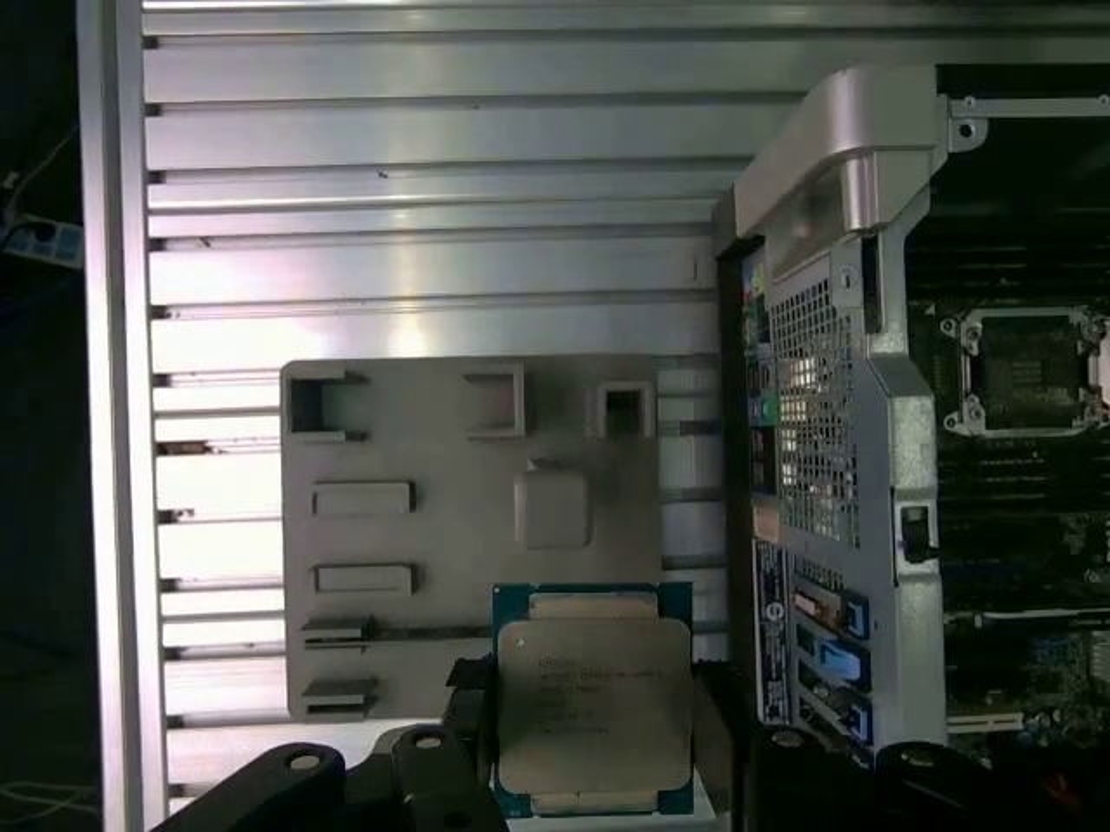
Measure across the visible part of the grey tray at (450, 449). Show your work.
Real size ≈ 21.8 cm
Edge pixels: (284, 541), (661, 530)
Apparent size = √((661 - 284)² + (541 - 530)²) = 377 px
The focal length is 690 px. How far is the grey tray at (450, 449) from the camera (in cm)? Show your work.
Depth = focal length × real size / apparent size = 690 × 21.8 / 377 = 39.9 cm
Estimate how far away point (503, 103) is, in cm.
40.6
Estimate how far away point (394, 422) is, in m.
0.40
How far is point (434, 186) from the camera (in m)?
0.40
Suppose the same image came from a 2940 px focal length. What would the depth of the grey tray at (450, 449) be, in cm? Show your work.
Depth = focal length × real size / apparent size = 2940 × 21.8 / 377 = 170.0 cm
